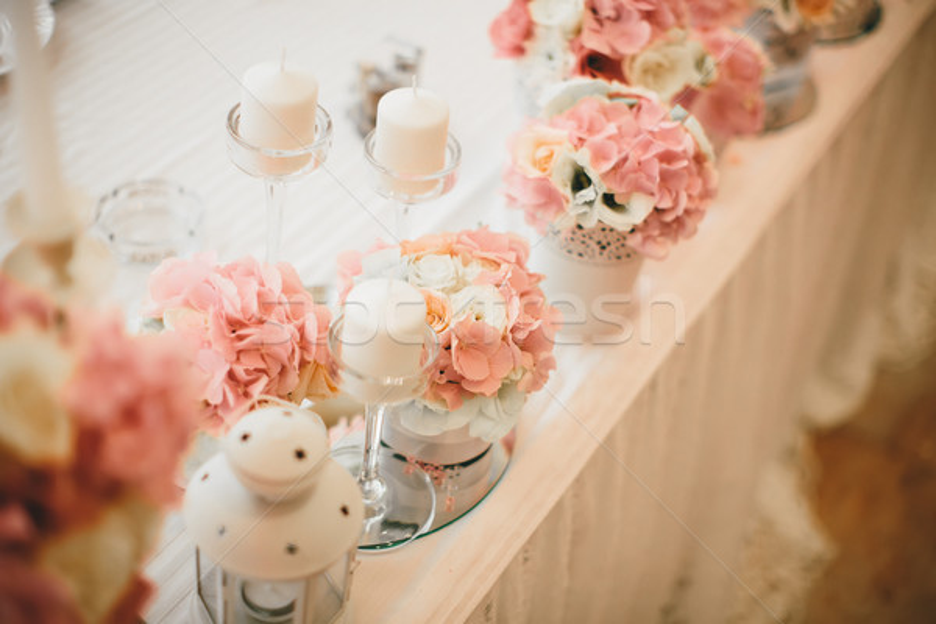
Operator: depth of the glass candle holder at (x=375, y=462)
Reply in plain English.
Robot: 80.3 centimetres from the camera.
Operator: If you measured straight from the glass candle holder at (x=375, y=462) to the white flower pot at (x=450, y=464) with a ruler, what would you get? Reply in plain English.
Robot: Somewhere around 5.0 centimetres.
Operator: Say the depth of the spot at (x=289, y=337). Reply in plain English.
Robot: Roughly 73.3 centimetres.
Operator: Distance between the spot at (x=289, y=337) and the floral arrangement at (x=471, y=326) please
Reply in plain English.
Robot: My estimate is 10.9 centimetres.
Operator: Judge whether the white flower pot at (x=450, y=464) lies more than 100 centimetres away from the camera. Reply YES or NO.
Robot: NO
Operator: Find the depth of the floral arrangement at (x=471, y=326). Reply in plain English.
Robot: Depth: 75.3 centimetres.
Operator: Say the depth of the spot at (x=655, y=309). Reply in plain English.
Robot: 102.7 centimetres.
